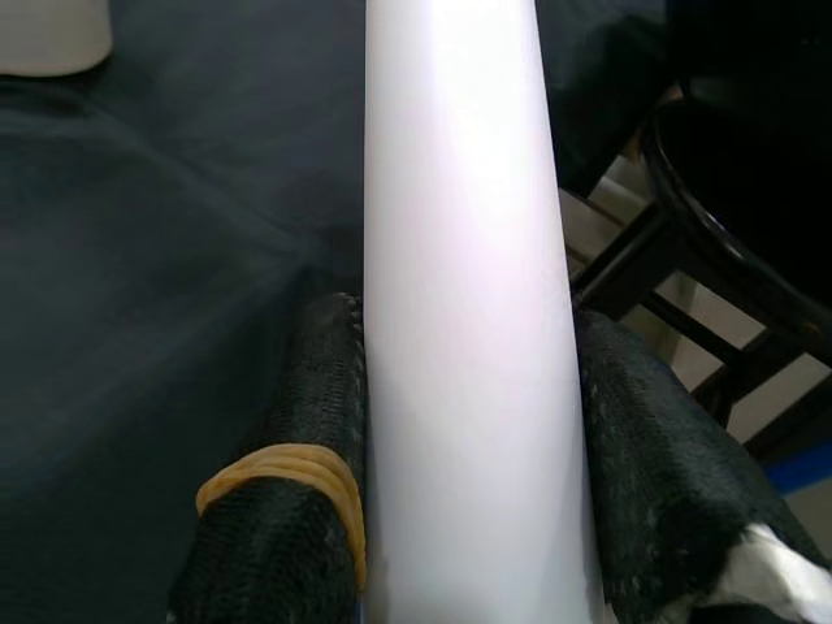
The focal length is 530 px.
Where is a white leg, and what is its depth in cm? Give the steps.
Pixel: (462, 300)
Edges: (363, 314), (571, 310)
Apparent size = sqrt((571 - 363)**2 + (314 - 310)**2) = 208 px
True size ~ 3.2 cm
Distance = focal length * true size / apparent size = 530 * 3.2 / 208 = 8.2 cm
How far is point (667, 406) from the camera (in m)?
0.06
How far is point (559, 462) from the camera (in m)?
0.07
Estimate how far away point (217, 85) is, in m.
0.21
